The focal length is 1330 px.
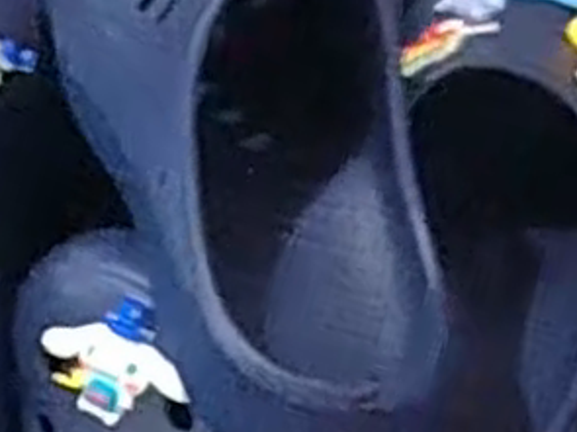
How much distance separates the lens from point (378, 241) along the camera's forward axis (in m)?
0.444

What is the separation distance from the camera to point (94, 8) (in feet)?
1.575

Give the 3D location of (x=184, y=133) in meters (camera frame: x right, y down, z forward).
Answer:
(-0.032, -0.026, 0.417)

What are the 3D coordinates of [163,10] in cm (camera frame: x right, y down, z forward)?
(-4.2, -6.9, 45.2)

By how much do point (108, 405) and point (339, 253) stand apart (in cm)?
9.4

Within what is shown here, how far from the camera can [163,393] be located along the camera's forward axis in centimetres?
44.4

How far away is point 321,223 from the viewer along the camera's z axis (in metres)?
0.454

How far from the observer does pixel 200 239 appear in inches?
16.01

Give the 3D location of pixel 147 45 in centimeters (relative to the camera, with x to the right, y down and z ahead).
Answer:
(-4.7, -5.7, 44.8)

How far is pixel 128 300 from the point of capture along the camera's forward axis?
45.4 centimetres

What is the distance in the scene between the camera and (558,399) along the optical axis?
0.454 m

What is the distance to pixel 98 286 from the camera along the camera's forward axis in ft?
1.515

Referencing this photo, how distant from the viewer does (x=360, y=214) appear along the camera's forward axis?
1.486ft
